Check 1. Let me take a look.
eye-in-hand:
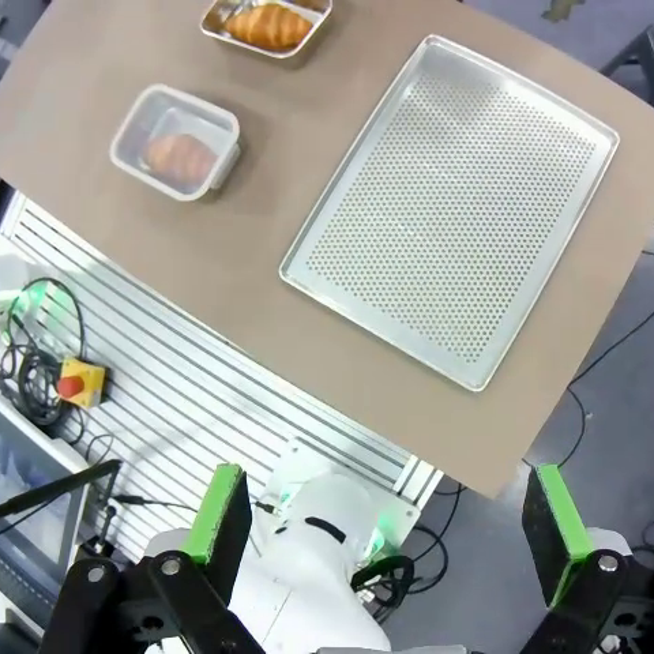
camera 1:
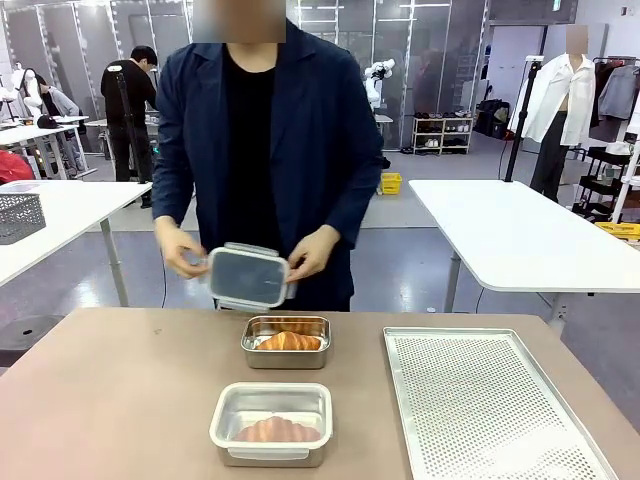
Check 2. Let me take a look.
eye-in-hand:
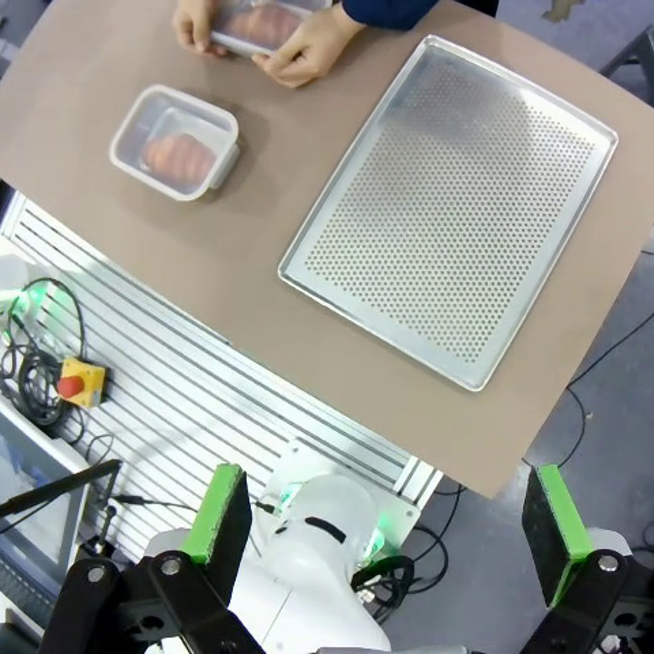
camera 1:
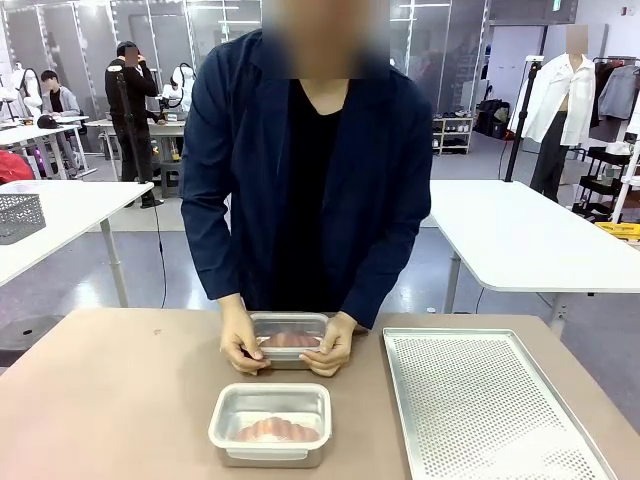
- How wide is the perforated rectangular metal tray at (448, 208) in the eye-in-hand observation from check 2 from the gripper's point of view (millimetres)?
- 309 millimeters.
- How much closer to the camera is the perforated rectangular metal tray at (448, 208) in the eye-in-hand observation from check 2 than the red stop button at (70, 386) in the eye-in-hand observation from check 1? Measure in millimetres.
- 104 millimeters.
